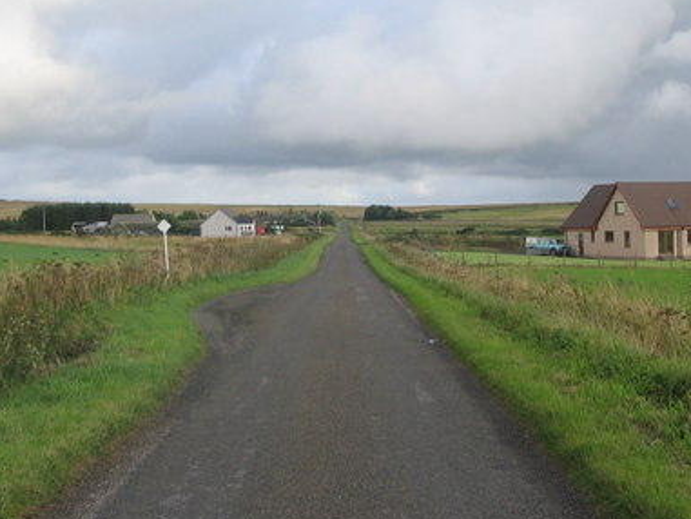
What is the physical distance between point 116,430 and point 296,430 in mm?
1901

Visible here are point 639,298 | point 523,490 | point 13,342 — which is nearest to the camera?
point 523,490

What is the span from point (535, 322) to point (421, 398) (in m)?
4.98

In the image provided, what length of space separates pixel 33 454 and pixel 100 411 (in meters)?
1.71

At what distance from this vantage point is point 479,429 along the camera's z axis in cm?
827

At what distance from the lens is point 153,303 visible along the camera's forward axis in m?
21.0

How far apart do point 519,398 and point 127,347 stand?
7.09 metres

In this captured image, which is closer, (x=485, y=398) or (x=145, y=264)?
(x=485, y=398)

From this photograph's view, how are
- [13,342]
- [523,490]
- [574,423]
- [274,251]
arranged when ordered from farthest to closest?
[274,251], [13,342], [574,423], [523,490]

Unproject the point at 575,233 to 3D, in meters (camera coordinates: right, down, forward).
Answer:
(20.95, -2.36, 69.51)

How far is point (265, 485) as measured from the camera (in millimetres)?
6558

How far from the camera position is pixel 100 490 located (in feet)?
22.0

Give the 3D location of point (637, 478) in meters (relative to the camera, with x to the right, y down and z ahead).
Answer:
(2.28, 1.70, 6.04)

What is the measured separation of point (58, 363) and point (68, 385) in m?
1.98

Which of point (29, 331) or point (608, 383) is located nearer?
point (608, 383)

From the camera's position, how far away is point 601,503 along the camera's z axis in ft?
19.1

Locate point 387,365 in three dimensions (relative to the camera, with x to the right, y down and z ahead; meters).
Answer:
(0.67, 1.67, 12.44)

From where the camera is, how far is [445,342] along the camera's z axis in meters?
15.0

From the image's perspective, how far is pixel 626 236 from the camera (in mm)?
62478

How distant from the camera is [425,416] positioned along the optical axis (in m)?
8.90

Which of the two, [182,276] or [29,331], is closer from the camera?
[29,331]

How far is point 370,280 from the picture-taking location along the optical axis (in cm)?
3499

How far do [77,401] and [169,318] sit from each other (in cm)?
883
